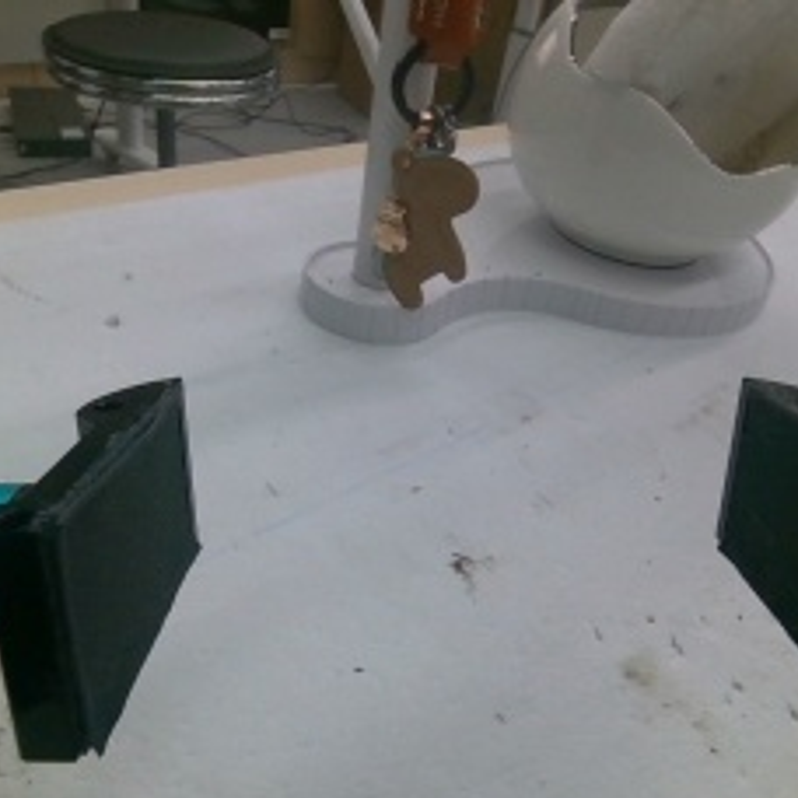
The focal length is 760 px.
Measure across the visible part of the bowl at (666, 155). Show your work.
True size ≈ 12.6 cm
Edge pixels: (512, 88), (785, 207)
Apparent size = √((785 - 512)² + (207 - 88)²) = 298 px
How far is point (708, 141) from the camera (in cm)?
34.6
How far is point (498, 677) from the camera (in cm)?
18.1
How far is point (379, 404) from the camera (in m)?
0.26
